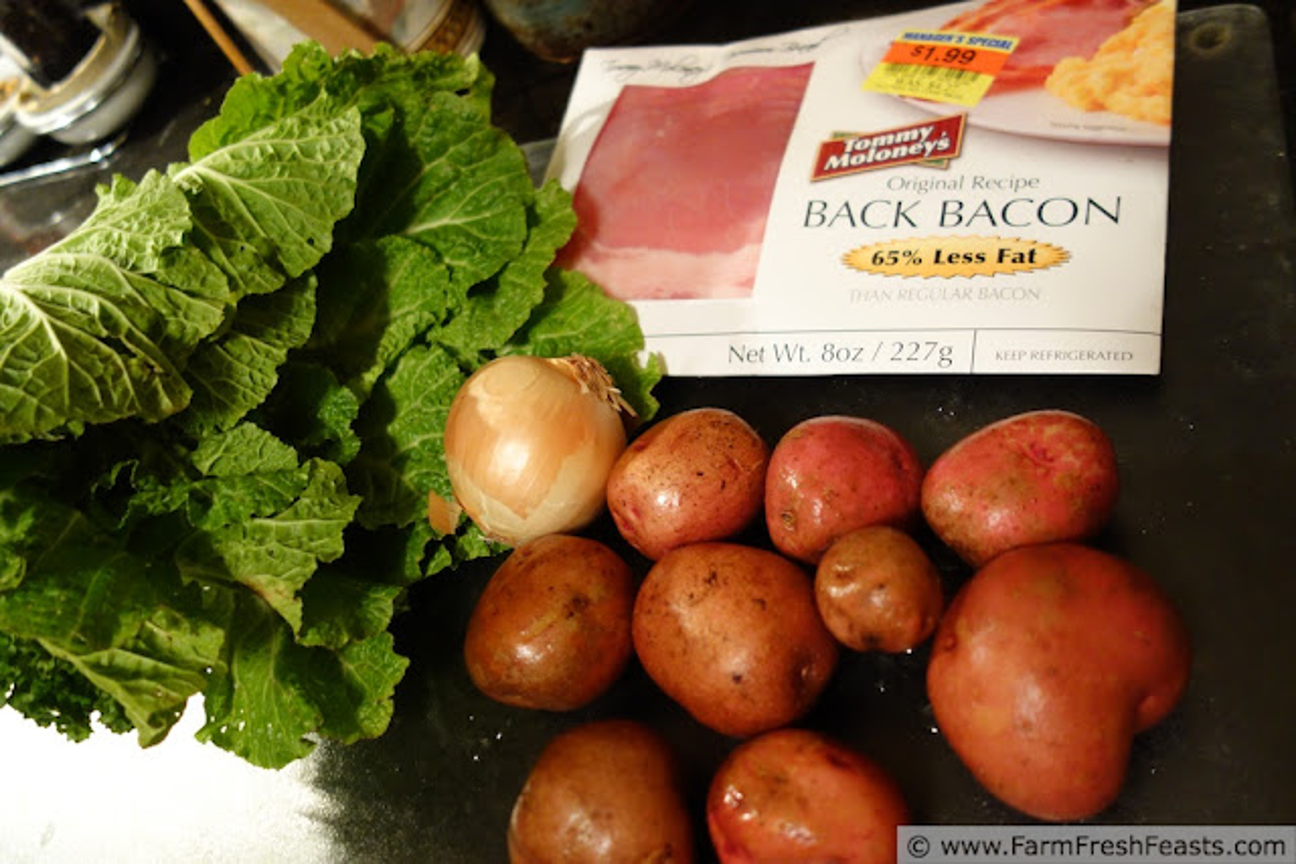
Do you know how wide the small red potato near (1056, 674) is?
a) 13.3 cm b) 8.0 cm c) 4.8 cm d) 22.2 cm
=> b
Do you know how wide the yellow onion is?
a) 1.6 cm b) 7.4 cm c) 3.4 cm
=> b
How long is the price sticker near (942, 65), measured along its longest visible side?
a) 12.9 cm b) 6.5 cm
=> b
I'm wondering how far the price sticker near (942, 65) is from the yellow onion near (533, 446).
a) 26.2 cm b) 8.2 cm c) 47.0 cm d) 14.6 cm
=> a
